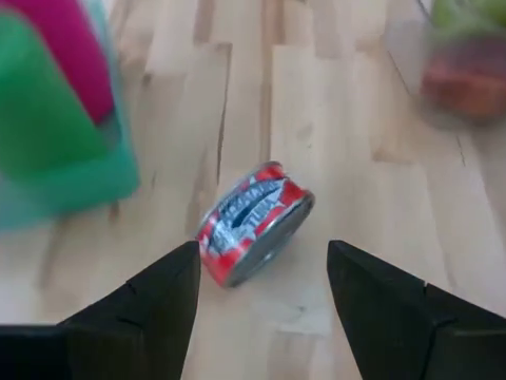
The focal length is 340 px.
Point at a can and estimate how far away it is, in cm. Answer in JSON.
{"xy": [254, 224], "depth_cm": 18.9}
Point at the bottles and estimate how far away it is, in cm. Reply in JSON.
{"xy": [0, 116], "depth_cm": 18.2}
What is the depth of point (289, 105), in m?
0.331
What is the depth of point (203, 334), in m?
0.240
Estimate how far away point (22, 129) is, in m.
0.196
